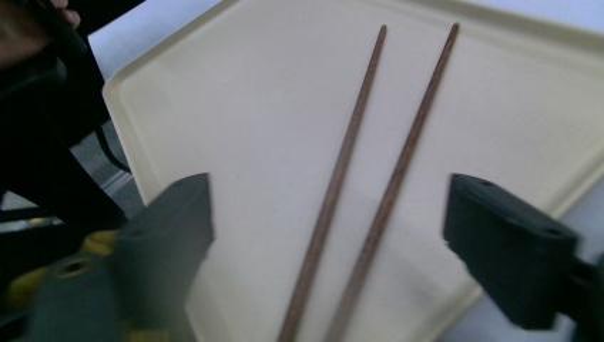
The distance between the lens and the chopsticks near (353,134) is 199mm.
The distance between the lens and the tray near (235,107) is 255mm.
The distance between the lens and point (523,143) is 160mm.
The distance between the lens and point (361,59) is 238mm.
